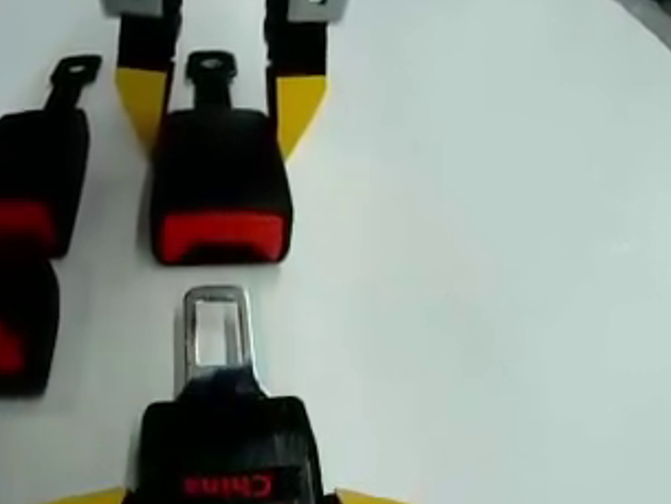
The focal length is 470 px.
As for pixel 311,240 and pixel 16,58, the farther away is pixel 16,58.
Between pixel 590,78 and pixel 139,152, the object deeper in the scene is pixel 590,78.
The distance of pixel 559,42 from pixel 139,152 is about 49cm.
